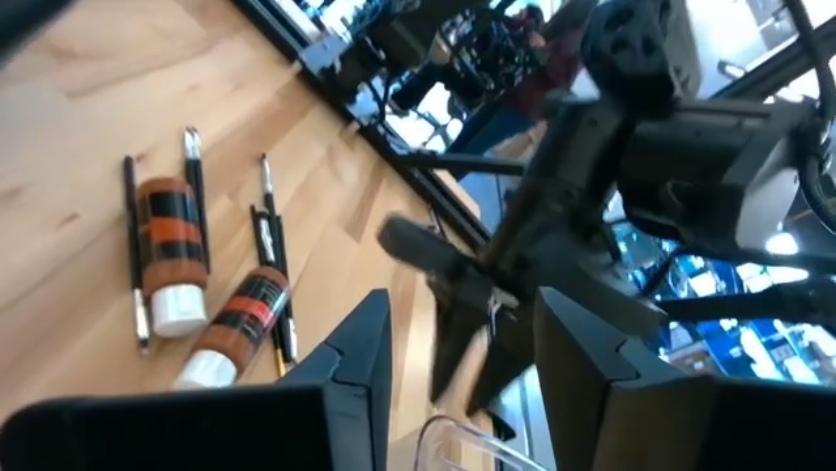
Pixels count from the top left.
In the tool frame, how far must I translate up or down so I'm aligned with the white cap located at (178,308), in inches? 2.4 down
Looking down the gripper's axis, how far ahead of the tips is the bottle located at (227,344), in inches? 4.4
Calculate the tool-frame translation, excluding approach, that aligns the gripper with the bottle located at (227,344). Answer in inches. 4.8 left, 3.4 down
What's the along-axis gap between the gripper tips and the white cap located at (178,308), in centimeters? 11.3
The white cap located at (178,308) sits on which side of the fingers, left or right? left
